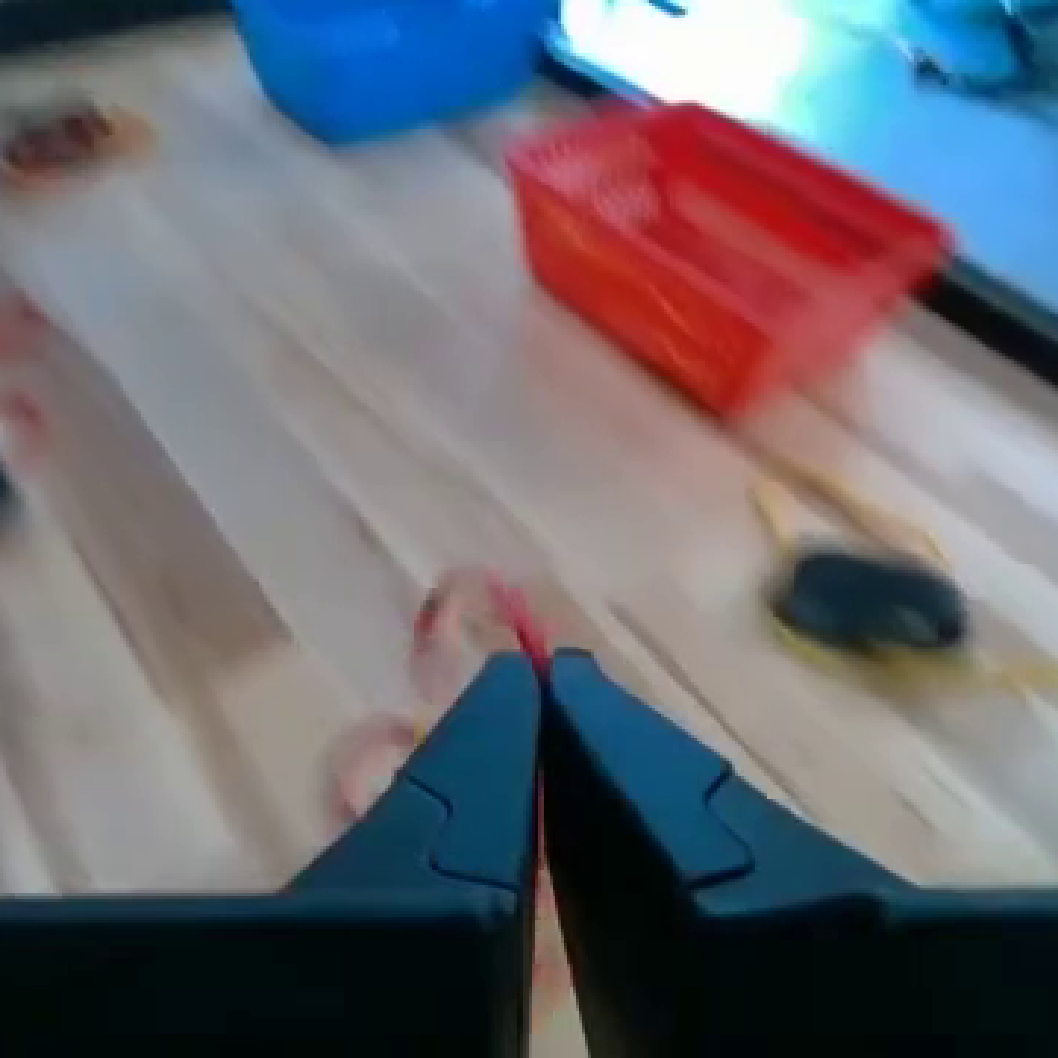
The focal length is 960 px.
Which side of the image centre has room free of the red basket at [721, 248], left or right? Answer: Left.
Suppose the lens faces south horizontally: is the red basket at [721, 248] more to the west or east of the image centre? Answer: West.
